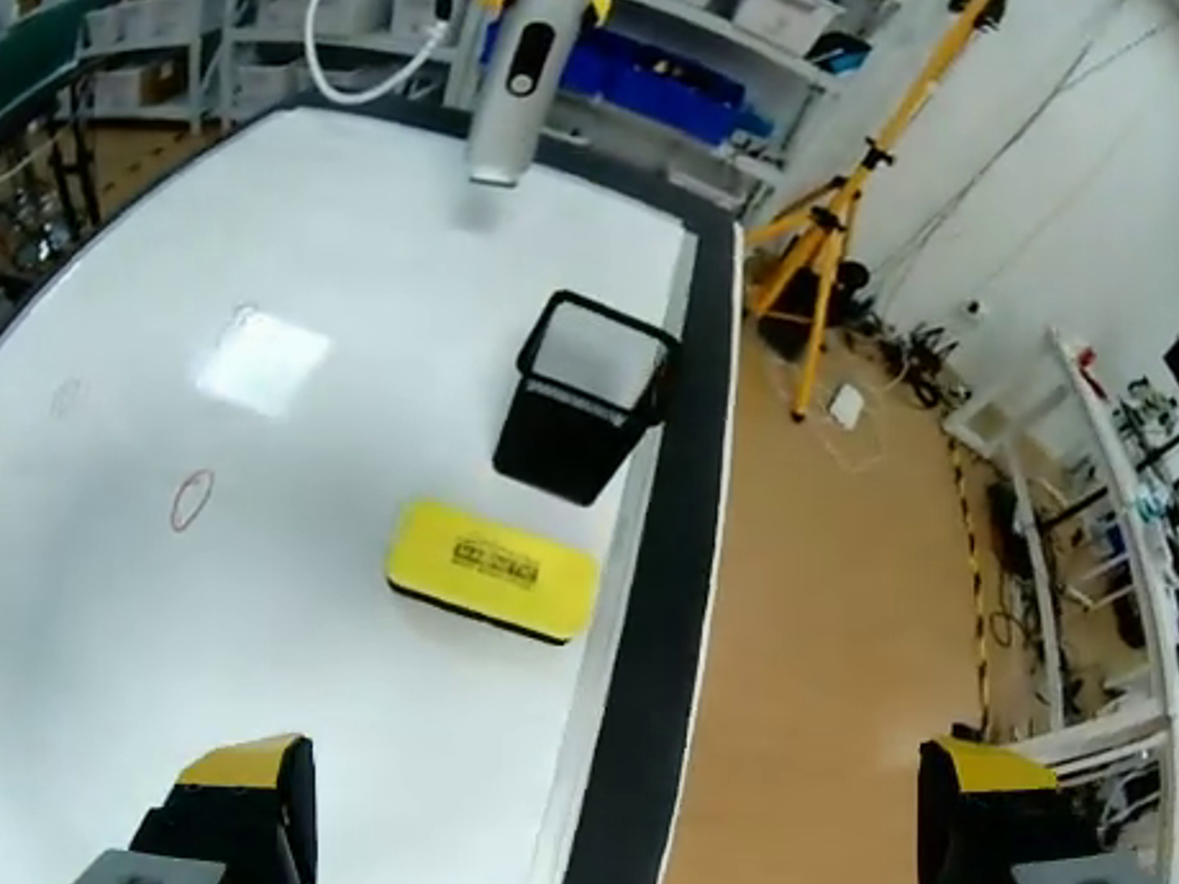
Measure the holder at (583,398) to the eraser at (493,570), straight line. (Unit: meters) 0.100 meters
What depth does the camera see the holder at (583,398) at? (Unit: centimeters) 26.1 centimeters
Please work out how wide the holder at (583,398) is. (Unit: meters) 0.072 meters
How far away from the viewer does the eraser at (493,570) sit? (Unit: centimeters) 27.6 centimeters
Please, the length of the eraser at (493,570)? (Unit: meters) 0.114 meters
